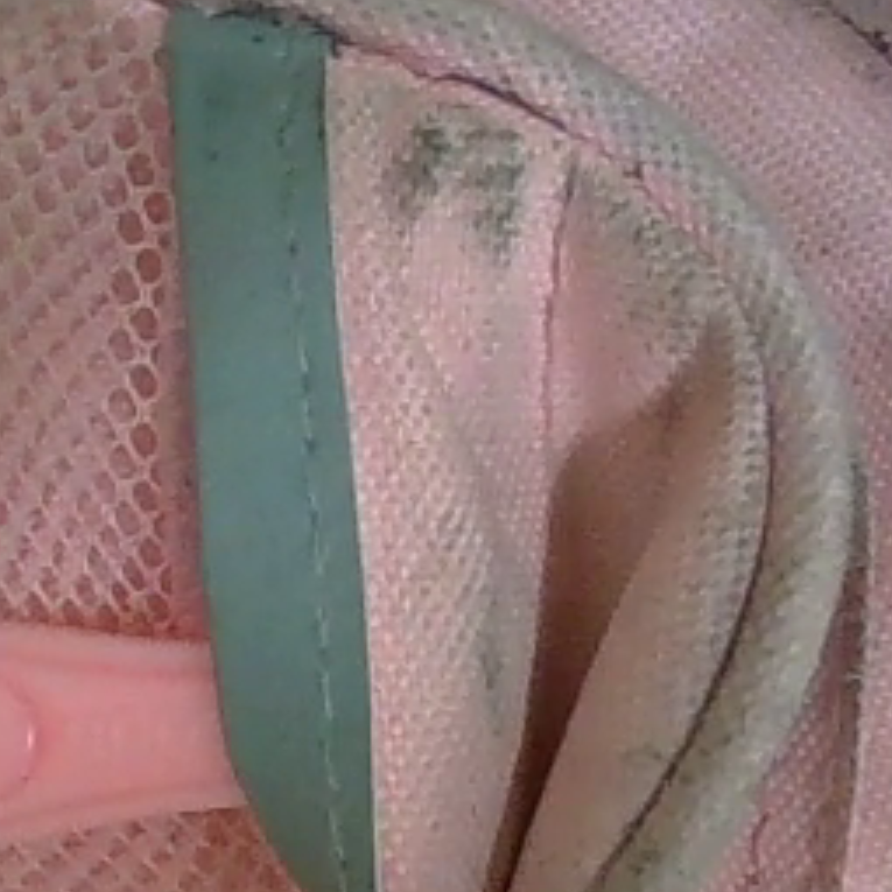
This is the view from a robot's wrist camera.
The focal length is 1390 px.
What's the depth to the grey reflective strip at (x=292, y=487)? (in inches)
3

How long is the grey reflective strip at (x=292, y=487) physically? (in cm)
5

